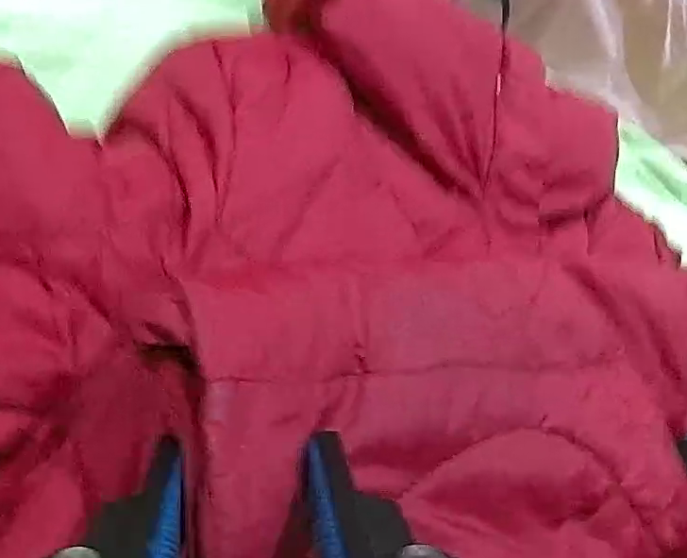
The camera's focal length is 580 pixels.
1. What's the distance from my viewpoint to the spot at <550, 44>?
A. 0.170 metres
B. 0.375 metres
B
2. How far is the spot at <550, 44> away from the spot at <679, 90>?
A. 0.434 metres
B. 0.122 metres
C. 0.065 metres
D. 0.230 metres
B
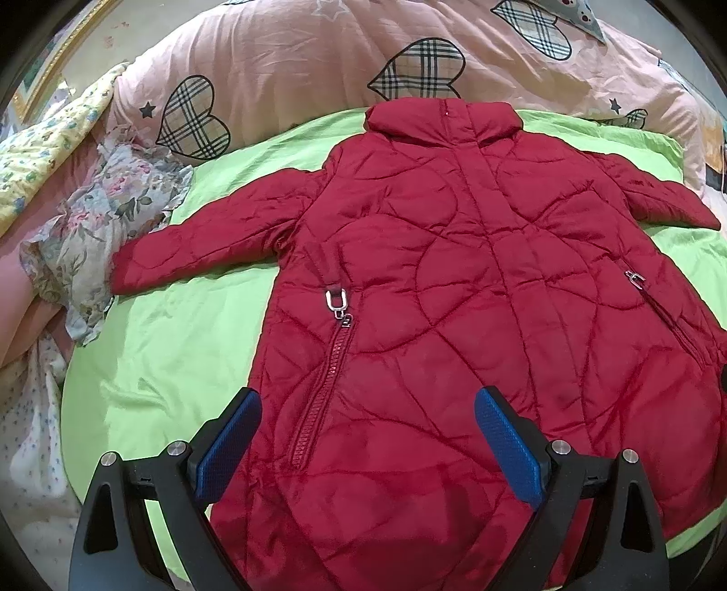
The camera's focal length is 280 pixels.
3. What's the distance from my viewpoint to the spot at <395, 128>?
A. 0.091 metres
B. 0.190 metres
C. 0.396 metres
C
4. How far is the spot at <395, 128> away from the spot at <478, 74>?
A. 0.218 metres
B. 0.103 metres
A
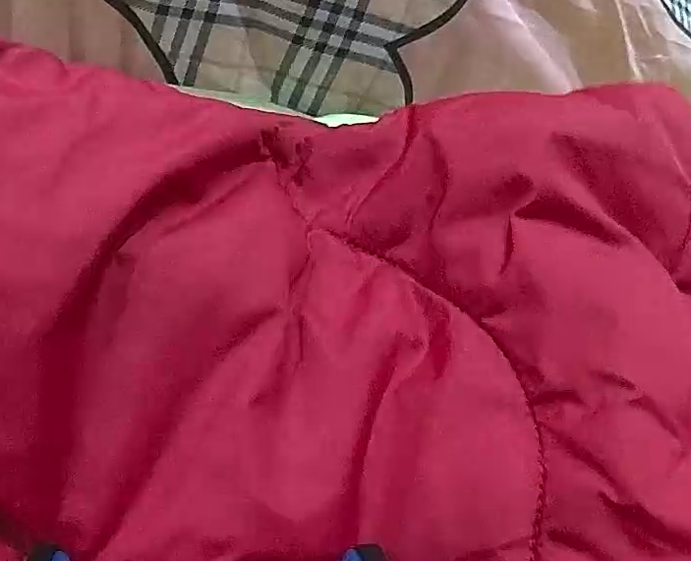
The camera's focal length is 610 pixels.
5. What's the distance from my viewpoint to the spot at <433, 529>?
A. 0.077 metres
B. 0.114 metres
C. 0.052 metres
B
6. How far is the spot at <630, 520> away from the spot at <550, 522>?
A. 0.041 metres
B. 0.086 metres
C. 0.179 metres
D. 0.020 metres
D
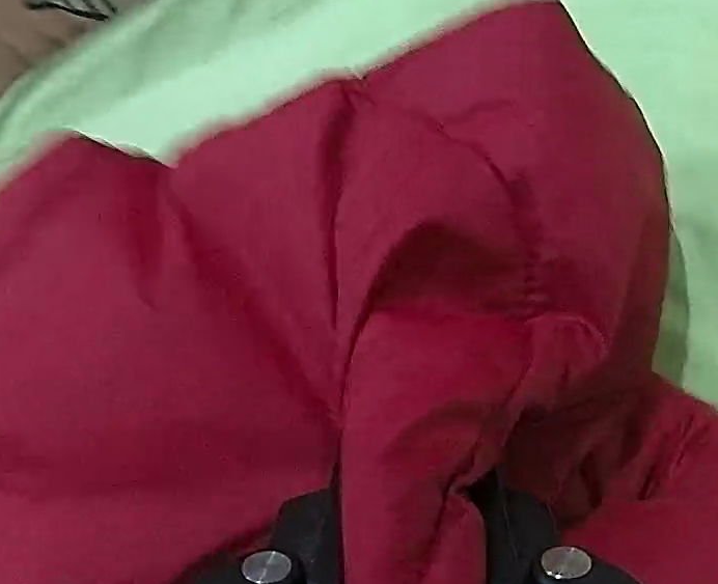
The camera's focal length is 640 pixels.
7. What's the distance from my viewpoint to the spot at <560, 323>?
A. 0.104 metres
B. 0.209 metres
A
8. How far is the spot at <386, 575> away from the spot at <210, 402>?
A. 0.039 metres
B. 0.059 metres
B
